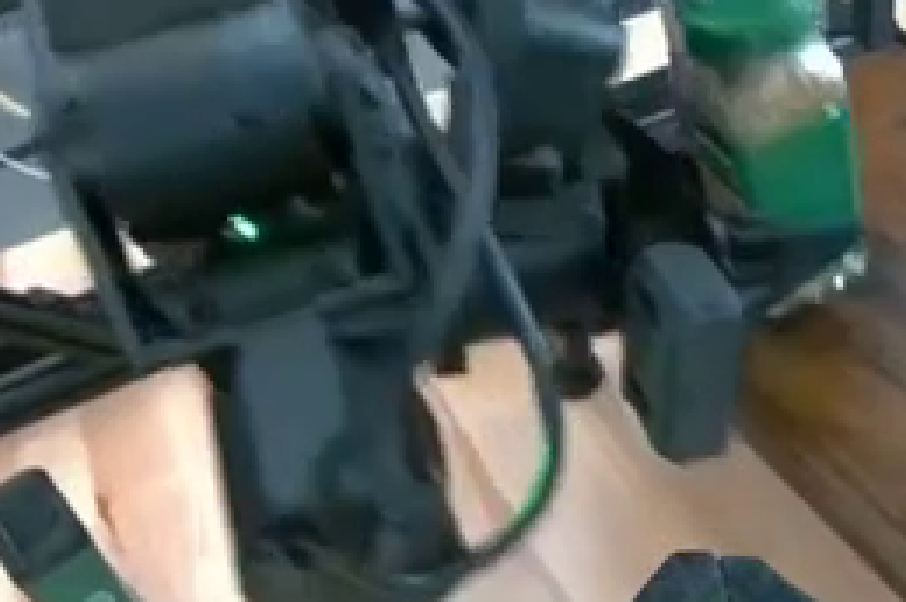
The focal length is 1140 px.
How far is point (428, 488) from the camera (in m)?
0.293
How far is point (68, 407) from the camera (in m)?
0.614
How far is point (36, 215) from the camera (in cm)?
222.1
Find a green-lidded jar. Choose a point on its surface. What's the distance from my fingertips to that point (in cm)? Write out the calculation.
Where the fingertips would meet: at (724, 601), depth ≈ 10.9 cm
Green-lidded jar: at (774, 124), depth ≈ 34.3 cm
Ahead = object depth - fingertip depth = 34.3 - 10.9 = 23.4 cm
Right of the fingertips ≈ 3.8 cm
Down from the fingertips ≈ -10.4 cm
Straight-line distance = sqrt(ahead^2 + right^2 + down^2) = sqrt(23.4^2 + 3.8^2 + (-10.4)^2) = 25.9 cm
